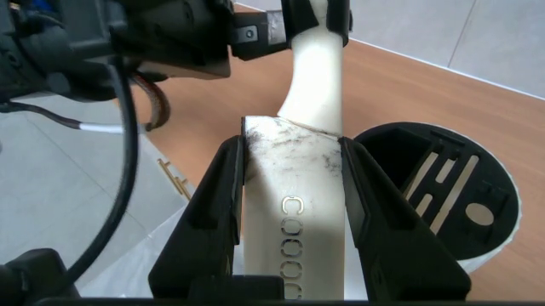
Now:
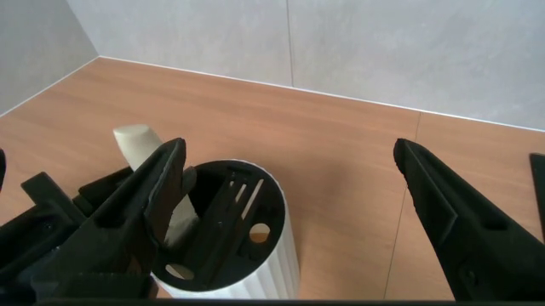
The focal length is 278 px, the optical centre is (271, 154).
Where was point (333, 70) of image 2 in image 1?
[519, 52]
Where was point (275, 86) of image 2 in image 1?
[426, 61]
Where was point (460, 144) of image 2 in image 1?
out of view
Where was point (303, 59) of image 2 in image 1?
[480, 34]
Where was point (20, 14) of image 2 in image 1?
out of view
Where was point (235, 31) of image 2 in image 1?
out of view
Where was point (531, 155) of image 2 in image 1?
out of view
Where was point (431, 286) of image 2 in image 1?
out of view
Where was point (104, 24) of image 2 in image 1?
out of view
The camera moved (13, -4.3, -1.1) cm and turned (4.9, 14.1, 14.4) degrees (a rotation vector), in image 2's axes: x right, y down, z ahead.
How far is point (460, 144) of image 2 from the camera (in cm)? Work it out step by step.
Match in image 1: out of view, so can't triangulate
Estimated depth ≈ 55.6 cm
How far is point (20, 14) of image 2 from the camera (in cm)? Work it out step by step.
Match in image 1: out of view, so can't triangulate
Estimated depth ≈ 79.5 cm
